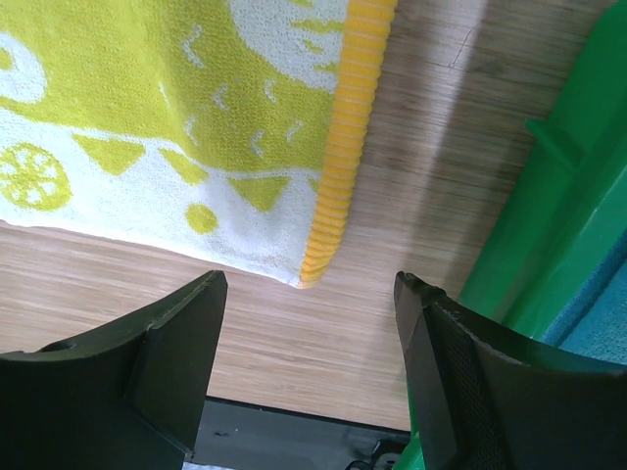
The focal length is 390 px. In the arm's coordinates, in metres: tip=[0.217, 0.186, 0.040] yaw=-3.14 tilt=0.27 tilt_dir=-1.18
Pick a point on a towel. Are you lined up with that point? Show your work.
Towel: at (194, 127)
Where the gripper would land: (314, 243)
Offset right in the image ~ -0.045 m
Offset up in the image ~ 0.051 m
Image right, in the arm's axes = (cos(yaw), sin(yaw)) = (cos(-3.14), sin(-3.14)) = (-1.000, -0.002)
Image up, in the arm's axes = (-sin(yaw), cos(yaw)) = (0.002, -1.000)
Move = offset right * image right + offset up * image up = -0.045 * (-1.000, -0.002) + 0.051 * (0.002, -1.000) = (0.045, -0.051) m
Target = tip + move = (0.217, 0.186) + (0.045, -0.051) = (0.262, 0.135) m
Length of the move = sqrt(0.045**2 + (-0.051)**2) = 0.068 m
Lined up (within 0.02 m)? 0.068 >= 0.02, so no
